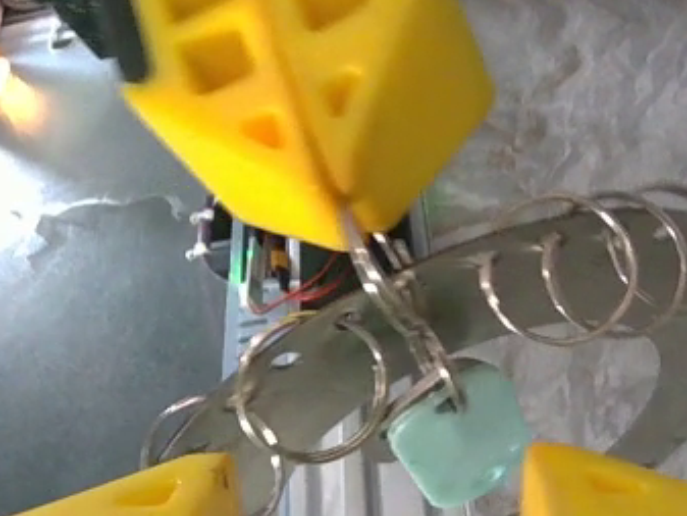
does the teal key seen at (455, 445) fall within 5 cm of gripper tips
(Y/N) Y.
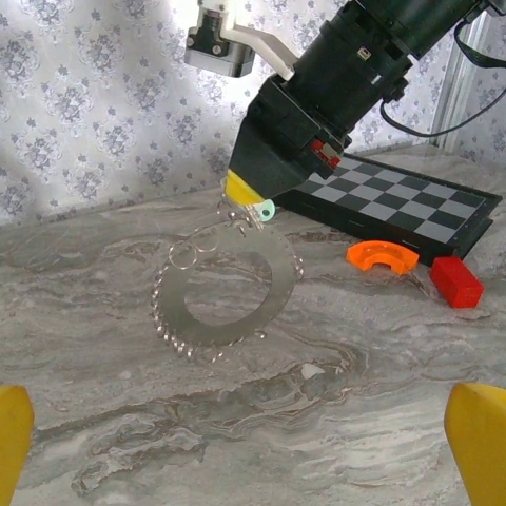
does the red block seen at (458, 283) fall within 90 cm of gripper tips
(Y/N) Y.
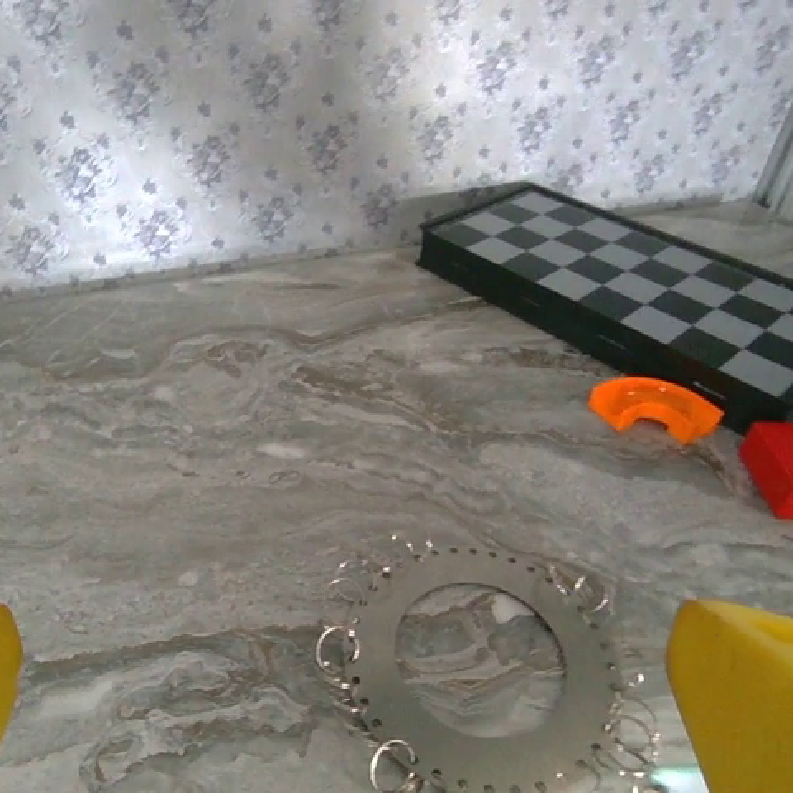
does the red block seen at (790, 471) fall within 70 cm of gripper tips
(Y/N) Y.
